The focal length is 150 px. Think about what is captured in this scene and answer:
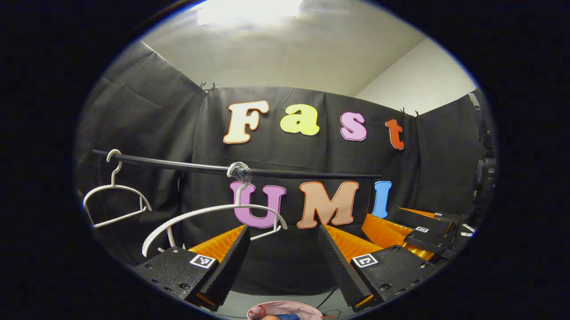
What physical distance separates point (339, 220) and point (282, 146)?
0.56 metres

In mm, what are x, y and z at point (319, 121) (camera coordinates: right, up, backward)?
(200, 278, -785)

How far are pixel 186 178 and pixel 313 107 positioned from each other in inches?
37.03

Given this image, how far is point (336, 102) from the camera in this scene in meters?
0.82

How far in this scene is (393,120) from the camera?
2.572ft

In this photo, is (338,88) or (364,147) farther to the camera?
(338,88)

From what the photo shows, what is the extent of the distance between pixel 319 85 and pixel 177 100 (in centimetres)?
196.6

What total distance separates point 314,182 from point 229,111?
28.49 inches

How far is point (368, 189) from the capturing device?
718 millimetres

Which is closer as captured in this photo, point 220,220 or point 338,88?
point 220,220

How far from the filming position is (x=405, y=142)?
2.444 ft

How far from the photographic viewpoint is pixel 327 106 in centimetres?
81.0

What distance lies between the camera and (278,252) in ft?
2.10

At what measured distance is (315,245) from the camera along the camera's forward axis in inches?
25.83

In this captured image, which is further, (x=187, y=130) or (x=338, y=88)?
(x=338, y=88)

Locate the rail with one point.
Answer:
[275, 173]

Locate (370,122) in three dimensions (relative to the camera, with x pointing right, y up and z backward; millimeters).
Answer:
(560, 301, -780)

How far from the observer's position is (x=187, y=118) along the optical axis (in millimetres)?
739
